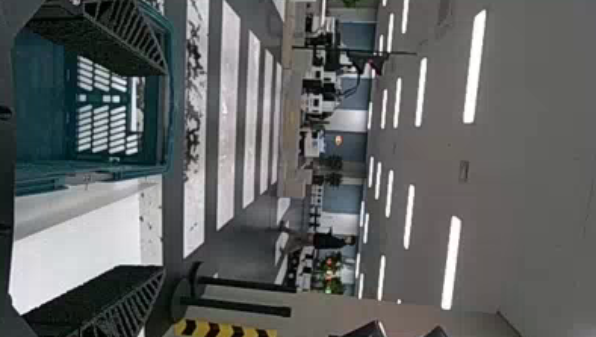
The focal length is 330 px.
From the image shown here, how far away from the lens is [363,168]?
1462.9 cm

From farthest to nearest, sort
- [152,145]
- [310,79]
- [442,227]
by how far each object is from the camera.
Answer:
1. [310,79]
2. [442,227]
3. [152,145]

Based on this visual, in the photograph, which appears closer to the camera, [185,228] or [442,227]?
[185,228]

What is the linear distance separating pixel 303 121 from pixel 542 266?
791.3cm

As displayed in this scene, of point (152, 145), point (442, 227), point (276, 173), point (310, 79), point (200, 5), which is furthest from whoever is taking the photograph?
point (310, 79)

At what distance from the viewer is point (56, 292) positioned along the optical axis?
462mm

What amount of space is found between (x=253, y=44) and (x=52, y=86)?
4039 millimetres

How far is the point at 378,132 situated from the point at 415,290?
7043 millimetres

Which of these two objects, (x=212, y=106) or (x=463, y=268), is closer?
(x=212, y=106)

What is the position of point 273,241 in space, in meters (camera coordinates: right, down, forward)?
(-0.520, 1.500, 6.755)

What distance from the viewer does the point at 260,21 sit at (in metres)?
4.520

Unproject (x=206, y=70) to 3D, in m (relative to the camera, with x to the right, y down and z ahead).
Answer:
(-0.788, -0.847, 2.800)

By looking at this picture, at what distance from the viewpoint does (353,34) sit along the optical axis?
14082 millimetres

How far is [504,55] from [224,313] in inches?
139.40

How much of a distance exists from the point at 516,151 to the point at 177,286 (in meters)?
3.041

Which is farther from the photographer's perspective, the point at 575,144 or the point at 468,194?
the point at 468,194

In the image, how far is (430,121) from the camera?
5636 millimetres

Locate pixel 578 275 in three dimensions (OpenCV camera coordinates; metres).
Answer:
(1.765, 0.678, 2.093)

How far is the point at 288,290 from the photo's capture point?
285.0 centimetres

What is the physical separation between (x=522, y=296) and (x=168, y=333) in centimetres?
279.0

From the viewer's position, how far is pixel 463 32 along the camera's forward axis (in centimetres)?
439.3

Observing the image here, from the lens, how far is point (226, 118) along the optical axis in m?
3.378

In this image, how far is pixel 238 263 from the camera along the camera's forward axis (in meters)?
4.188
